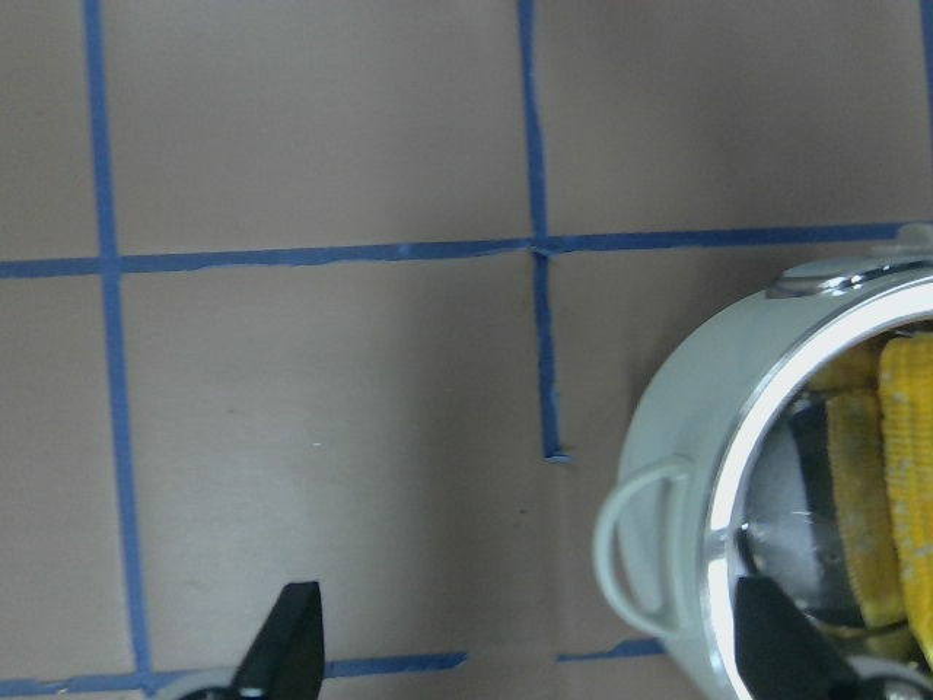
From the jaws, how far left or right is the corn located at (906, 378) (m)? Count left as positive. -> -0.191
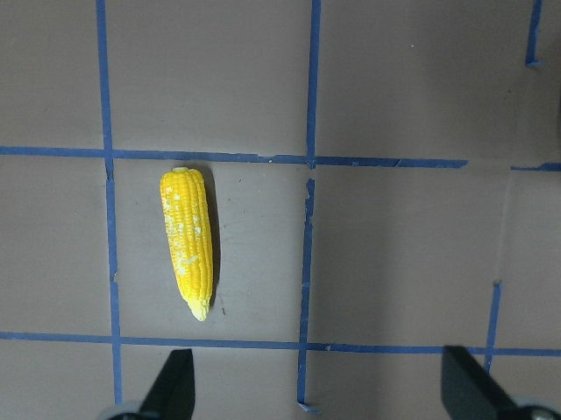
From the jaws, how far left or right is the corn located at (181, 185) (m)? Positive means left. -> 0.123
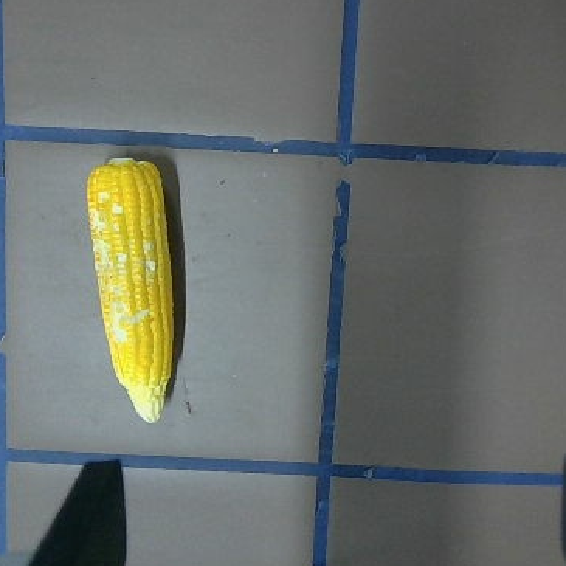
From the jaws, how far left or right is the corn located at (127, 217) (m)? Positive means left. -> 0.112
